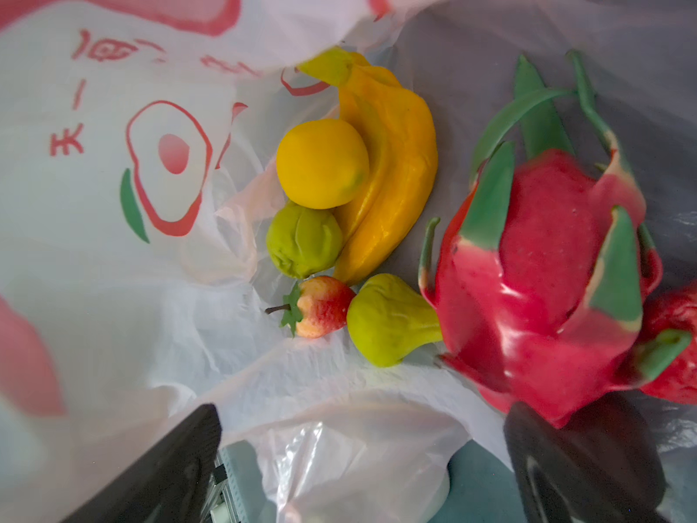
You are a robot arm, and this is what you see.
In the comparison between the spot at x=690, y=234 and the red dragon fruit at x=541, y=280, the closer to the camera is the red dragon fruit at x=541, y=280.
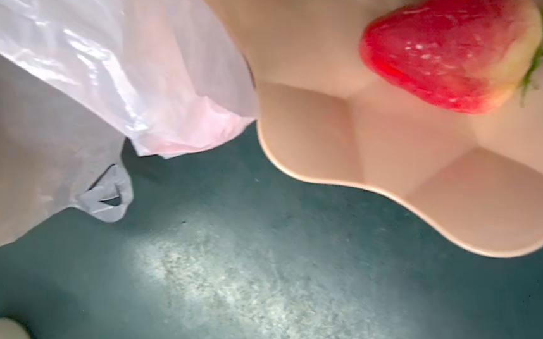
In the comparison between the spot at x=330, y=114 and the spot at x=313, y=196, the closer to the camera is the spot at x=330, y=114.
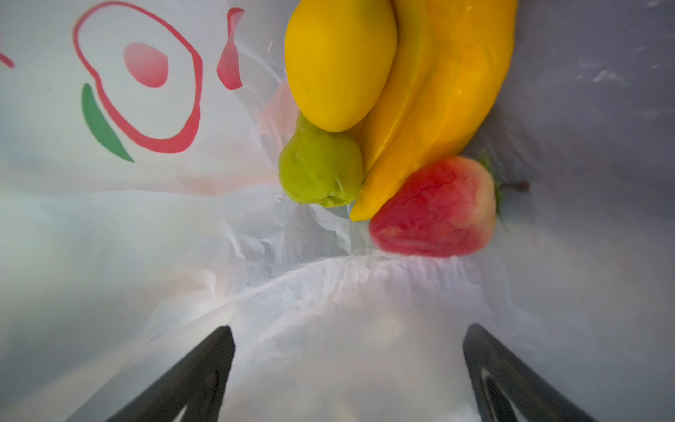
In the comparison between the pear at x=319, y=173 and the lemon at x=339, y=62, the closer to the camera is the lemon.
